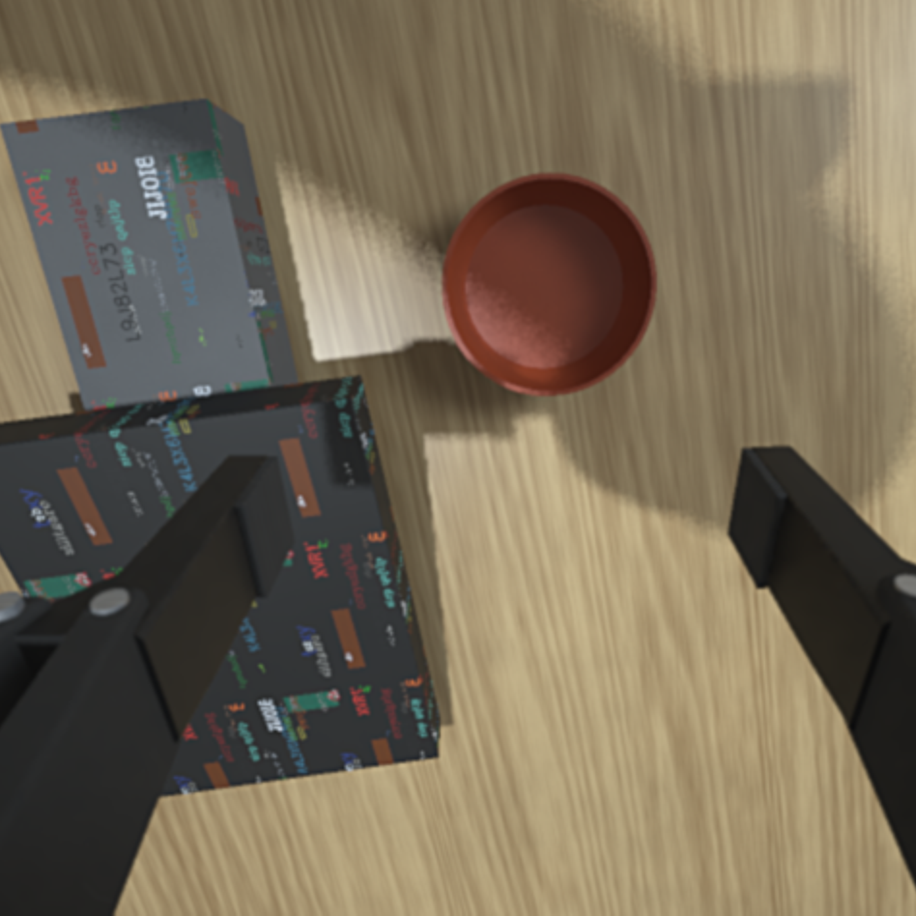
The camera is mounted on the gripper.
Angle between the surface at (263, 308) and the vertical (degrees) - 0 deg
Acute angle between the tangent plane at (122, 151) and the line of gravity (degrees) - 90 deg
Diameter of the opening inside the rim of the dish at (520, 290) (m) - 0.070 m
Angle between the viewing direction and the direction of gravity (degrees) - 15 deg
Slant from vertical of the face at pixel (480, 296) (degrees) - 90 deg
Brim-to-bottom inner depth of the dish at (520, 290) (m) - 0.017 m
